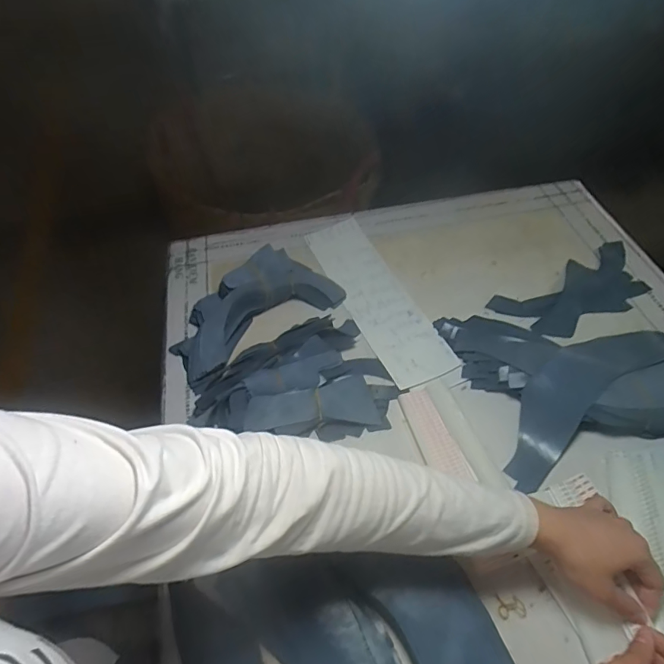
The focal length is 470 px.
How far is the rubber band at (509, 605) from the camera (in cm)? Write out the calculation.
Opposite edges: (497, 608), (525, 608)
Real size ~ 2.7 cm
Size in the image = 525 - 497 = 28 px
Distance from the camera = focal length * real size / size in the image = 470 * 2.7 / 28 = 45.3 cm
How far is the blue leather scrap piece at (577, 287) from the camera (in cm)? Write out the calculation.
Opposite edges: (487, 308), (623, 244)
Real size ~ 21.6 cm
Size in the image = sqrt((623 - 487)**2 + (308 - 244)**2) = 150 px
Distance from the camera = focal length * real size / size in the image = 470 * 21.6 / 150 = 67.7 cm
